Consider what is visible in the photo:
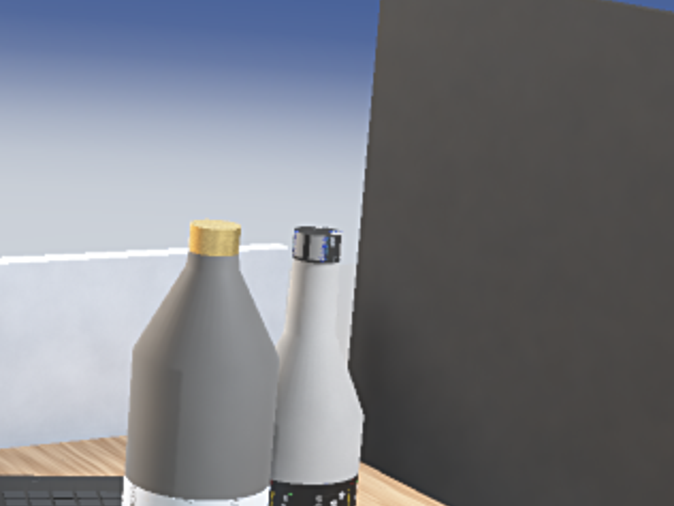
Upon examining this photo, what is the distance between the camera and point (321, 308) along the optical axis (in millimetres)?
1294

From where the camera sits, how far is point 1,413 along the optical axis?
1.81 m

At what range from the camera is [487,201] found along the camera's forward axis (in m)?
1.82

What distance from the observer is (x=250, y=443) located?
4.054ft

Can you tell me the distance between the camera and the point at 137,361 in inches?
48.71

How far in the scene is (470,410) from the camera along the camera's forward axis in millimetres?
1855

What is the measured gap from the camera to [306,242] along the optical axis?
4.223 ft
